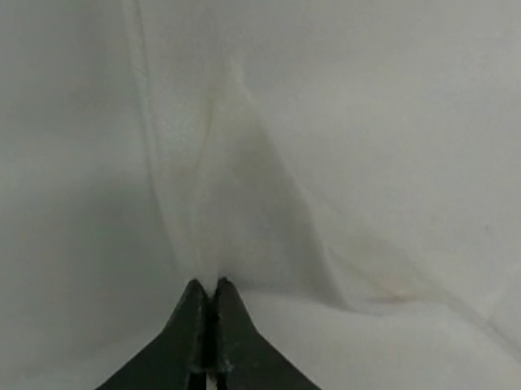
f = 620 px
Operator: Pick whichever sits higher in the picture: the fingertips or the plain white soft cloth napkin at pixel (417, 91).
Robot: the plain white soft cloth napkin at pixel (417, 91)
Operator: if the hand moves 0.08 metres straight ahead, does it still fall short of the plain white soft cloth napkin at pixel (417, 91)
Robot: nope
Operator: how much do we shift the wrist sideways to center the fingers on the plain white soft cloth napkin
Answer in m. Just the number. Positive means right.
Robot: +0.059
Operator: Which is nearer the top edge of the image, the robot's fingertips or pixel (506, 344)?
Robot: the robot's fingertips
